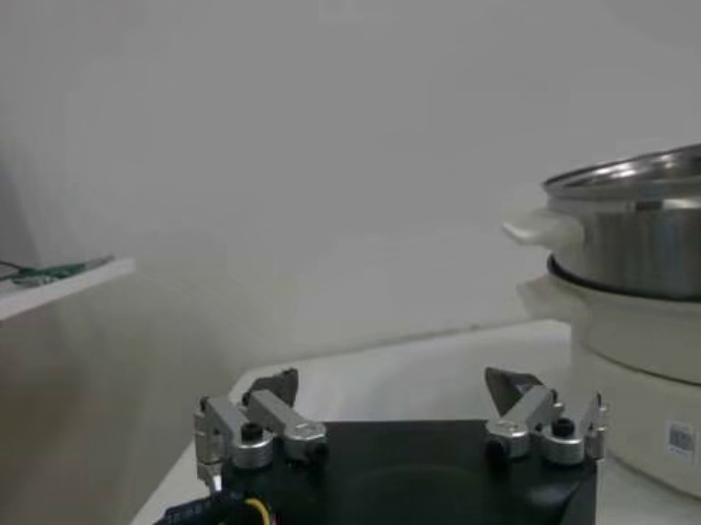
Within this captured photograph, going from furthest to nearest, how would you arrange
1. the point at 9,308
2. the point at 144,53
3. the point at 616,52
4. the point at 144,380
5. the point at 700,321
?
the point at 144,380 → the point at 144,53 → the point at 616,52 → the point at 9,308 → the point at 700,321

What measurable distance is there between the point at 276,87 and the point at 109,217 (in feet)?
1.058

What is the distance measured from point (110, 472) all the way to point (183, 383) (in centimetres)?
22.1

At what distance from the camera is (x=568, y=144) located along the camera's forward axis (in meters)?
0.629

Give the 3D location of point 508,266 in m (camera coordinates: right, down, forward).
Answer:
(0.231, 0.005, 0.673)

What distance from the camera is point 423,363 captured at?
0.621m

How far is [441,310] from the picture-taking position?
2.285 feet

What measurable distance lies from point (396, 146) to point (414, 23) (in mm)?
161

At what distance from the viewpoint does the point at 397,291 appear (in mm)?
698

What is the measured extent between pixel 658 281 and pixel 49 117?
2.607 ft

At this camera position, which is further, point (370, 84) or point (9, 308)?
point (370, 84)

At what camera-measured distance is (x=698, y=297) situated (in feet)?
0.863

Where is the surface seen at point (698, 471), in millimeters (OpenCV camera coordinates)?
(222, 133, 285)

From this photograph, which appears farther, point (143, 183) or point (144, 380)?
point (144, 380)

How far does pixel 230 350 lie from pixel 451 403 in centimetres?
38.6

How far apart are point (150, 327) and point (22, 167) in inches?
12.04

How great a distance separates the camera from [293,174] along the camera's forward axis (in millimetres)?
681

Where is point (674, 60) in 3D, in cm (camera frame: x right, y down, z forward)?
(42.4, -26.4, 59.3)

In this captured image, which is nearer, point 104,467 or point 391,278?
point 391,278

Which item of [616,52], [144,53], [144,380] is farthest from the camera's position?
[144,380]

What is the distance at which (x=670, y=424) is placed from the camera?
0.295 metres

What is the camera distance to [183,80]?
26.47 inches

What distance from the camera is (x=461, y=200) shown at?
66.2 cm
